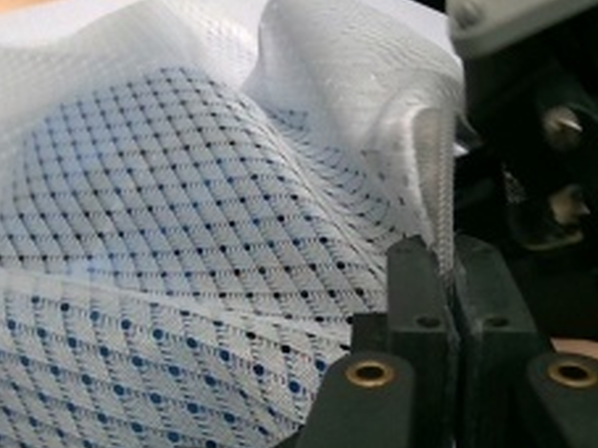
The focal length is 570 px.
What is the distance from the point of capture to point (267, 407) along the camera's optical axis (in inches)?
4.47

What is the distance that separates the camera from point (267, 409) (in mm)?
114

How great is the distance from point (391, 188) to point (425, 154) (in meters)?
0.01

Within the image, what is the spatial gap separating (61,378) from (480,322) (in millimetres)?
87

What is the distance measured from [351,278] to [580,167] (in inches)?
2.23

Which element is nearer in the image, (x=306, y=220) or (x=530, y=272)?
(x=530, y=272)

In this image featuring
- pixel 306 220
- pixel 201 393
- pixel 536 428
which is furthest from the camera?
pixel 306 220

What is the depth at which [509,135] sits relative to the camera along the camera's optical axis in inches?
4.55

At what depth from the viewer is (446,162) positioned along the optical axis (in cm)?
11.8

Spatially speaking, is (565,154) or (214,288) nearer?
(565,154)

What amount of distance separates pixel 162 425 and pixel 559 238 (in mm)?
87

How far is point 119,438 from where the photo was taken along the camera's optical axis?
0.392 feet

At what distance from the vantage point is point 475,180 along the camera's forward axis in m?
0.14

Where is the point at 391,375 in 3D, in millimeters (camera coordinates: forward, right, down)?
(68, 11, 18)

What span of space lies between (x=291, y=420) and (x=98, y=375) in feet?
0.13

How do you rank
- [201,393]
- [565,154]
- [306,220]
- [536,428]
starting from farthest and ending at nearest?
[306,220] → [201,393] → [565,154] → [536,428]

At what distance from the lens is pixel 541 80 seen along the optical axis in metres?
0.11

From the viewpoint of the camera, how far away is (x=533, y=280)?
103mm

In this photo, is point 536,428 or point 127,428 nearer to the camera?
point 536,428

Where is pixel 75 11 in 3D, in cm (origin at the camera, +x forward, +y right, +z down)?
(40.3, -14.4, -13.8)

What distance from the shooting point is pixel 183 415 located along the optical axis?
0.12 metres

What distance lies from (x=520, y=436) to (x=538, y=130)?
6.7 cm

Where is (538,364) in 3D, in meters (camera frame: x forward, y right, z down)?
(0.066, 0.029, 0.017)
